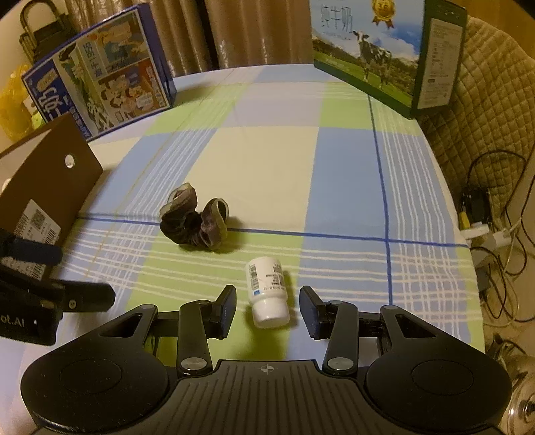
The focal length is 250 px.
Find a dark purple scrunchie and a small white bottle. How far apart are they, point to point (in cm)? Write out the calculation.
Dark purple scrunchie: pixel (196, 222), depth ≈ 20.6 cm
Small white bottle: pixel (267, 293), depth ≈ 16.5 cm
Offset across the image ≈ 7.8 cm
Depth offset = 20.6 - 16.5 = 4.1 cm
Total distance = √(offset across the image² + depth offset²) = √(7.8² + 4.1²) = 8.8 cm
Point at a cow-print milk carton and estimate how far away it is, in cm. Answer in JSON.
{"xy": [384, 50], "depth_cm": 27.0}
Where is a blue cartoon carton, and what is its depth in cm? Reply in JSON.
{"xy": [100, 77], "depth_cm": 31.4}
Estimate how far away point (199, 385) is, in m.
0.05
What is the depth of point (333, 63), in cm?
39.7
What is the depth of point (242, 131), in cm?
32.7
